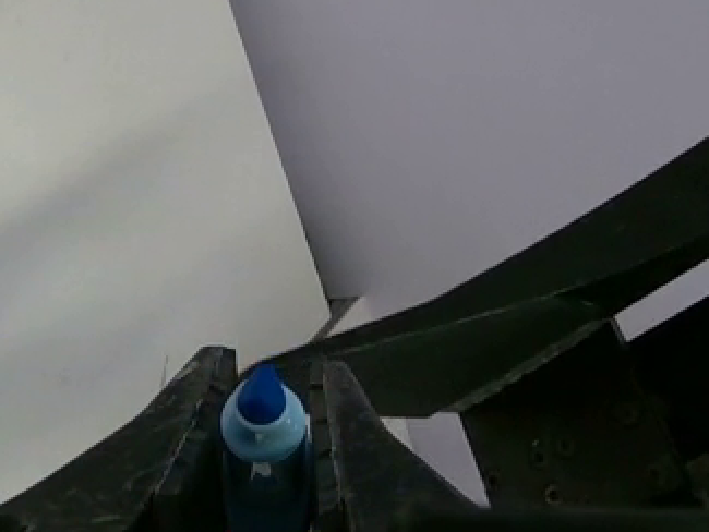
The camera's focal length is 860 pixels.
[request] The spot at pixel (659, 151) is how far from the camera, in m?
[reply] 0.657 meters
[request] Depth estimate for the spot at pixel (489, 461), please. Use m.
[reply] 0.223 meters
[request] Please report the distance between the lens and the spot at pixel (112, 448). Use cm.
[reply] 9.7 centimeters
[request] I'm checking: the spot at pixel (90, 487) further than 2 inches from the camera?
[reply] Yes
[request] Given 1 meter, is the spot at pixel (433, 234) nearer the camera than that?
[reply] Yes
